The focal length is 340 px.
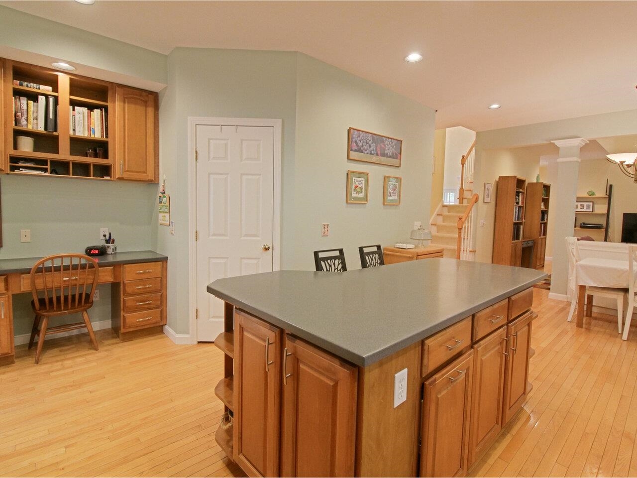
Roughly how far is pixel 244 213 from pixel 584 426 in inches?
119

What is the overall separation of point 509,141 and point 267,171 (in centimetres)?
453

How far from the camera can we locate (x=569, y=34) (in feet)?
8.74

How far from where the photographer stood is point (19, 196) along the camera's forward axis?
3.05 meters

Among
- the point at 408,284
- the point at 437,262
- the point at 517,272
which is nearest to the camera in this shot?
the point at 408,284

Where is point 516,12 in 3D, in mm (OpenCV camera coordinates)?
(1416, -1619, 2395)

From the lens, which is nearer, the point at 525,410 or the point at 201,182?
the point at 525,410

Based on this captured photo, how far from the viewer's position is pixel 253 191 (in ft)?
10.6

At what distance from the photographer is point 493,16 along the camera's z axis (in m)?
2.46

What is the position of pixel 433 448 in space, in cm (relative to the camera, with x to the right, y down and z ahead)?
(44, 81, 129)

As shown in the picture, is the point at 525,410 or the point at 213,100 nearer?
the point at 525,410

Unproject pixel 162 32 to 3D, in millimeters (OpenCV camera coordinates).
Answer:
(-1303, -1727, 2801)

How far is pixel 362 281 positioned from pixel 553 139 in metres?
4.98

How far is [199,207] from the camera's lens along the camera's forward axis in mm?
3191

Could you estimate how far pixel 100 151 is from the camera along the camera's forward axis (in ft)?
10.8

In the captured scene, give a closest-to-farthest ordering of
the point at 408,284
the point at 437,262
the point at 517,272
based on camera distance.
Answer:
the point at 408,284 → the point at 517,272 → the point at 437,262

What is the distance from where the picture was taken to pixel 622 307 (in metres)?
3.79

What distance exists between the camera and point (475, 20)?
2520 millimetres

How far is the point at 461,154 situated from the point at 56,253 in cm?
799

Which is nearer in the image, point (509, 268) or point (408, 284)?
point (408, 284)

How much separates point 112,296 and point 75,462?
2.12 m

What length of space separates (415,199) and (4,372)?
4567mm

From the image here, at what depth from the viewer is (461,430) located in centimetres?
147
